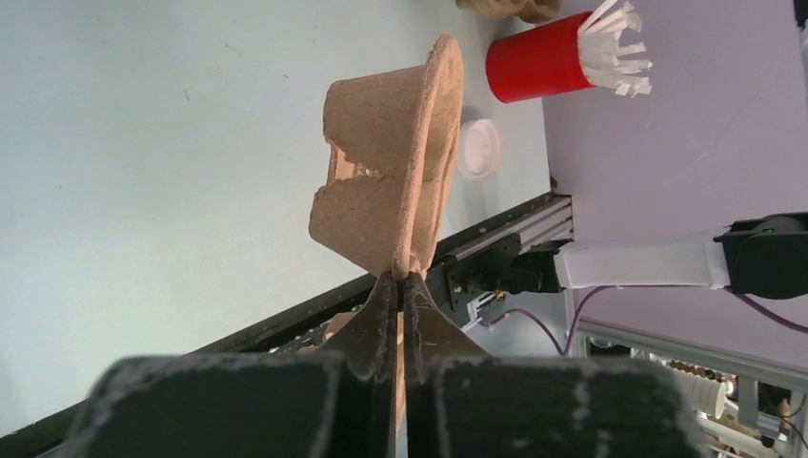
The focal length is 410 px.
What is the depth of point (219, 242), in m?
0.41
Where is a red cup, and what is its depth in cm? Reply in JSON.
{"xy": [534, 71], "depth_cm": 61.4}
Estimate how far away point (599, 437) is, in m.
0.03
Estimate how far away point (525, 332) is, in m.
0.80
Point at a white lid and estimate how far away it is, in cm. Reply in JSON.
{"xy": [480, 148], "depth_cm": 63.3}
